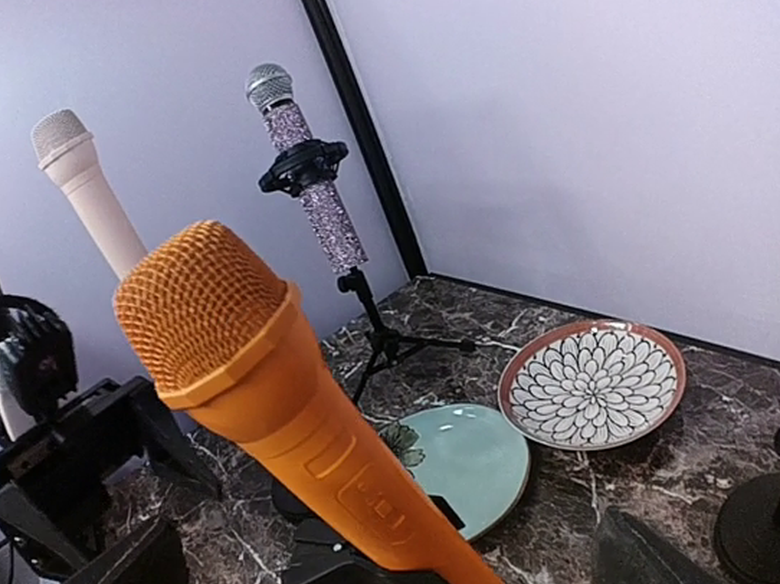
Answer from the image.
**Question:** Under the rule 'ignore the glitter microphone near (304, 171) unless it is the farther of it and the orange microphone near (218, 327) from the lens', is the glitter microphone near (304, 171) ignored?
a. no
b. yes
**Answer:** a. no

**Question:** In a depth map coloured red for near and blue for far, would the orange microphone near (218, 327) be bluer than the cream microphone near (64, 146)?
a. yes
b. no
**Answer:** b. no

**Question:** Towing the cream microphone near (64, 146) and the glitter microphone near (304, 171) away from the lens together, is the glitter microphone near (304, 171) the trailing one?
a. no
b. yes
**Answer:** a. no

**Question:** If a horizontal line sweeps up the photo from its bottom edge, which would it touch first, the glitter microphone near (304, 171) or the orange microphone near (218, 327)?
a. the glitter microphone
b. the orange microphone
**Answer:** b. the orange microphone

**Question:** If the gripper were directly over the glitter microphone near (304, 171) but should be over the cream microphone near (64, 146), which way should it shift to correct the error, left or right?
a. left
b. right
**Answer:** a. left

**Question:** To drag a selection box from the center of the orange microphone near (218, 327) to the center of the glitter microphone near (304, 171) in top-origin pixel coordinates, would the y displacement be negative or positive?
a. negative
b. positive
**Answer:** a. negative

